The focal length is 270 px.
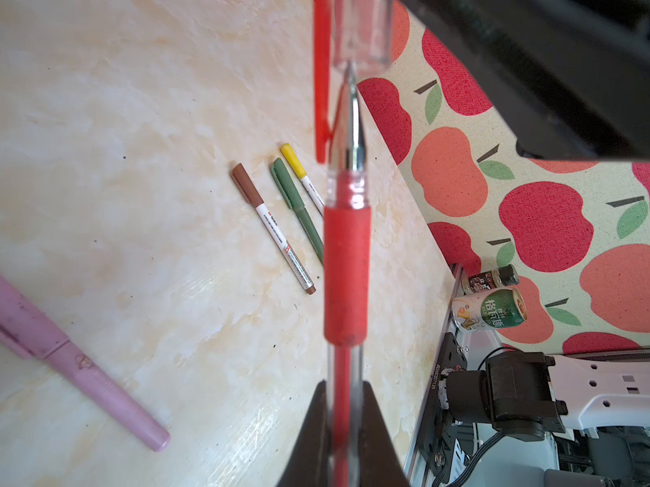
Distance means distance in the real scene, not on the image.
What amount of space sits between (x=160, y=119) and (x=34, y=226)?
11.8cm

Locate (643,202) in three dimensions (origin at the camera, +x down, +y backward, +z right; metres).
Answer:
(-0.064, -0.421, 0.533)

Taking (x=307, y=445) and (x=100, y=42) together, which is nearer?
(x=307, y=445)

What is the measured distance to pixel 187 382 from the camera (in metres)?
0.199

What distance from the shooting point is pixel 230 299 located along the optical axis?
0.773ft

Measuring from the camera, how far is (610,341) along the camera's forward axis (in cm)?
53.8

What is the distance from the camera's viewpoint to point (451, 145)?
1.770 feet

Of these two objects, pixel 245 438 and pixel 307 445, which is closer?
pixel 307 445

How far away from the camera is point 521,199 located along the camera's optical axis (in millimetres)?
513

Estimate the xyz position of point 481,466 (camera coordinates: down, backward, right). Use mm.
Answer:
(334, -427, 251)

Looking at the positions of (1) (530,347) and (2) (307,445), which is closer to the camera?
(2) (307,445)

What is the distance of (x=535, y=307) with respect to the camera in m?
0.587

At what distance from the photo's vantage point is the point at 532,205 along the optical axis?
0.507m

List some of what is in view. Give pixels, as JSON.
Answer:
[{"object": "red cap", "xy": [363, 33]}]

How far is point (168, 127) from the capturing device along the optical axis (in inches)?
9.57

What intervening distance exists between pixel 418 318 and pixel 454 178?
0.996 ft

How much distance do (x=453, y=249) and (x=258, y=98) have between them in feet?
1.699

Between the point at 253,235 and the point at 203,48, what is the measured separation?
198mm
